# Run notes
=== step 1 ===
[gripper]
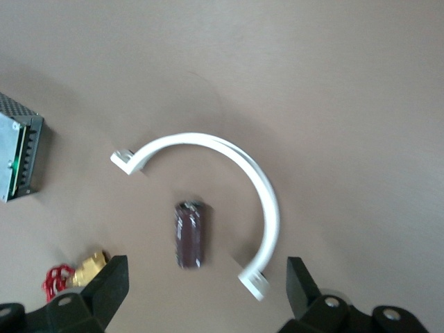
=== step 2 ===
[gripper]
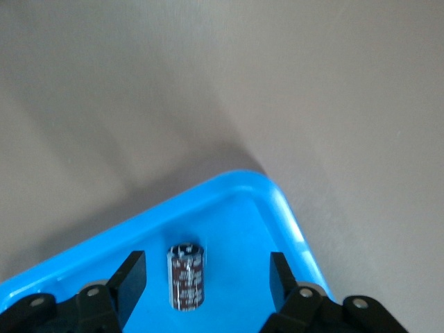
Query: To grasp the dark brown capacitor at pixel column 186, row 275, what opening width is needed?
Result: Around 0.027 metres
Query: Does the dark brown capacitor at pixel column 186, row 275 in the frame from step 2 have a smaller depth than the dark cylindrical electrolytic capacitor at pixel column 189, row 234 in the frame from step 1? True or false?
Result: True
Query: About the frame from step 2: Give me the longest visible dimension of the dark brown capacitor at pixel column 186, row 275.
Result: Around 0.052 metres
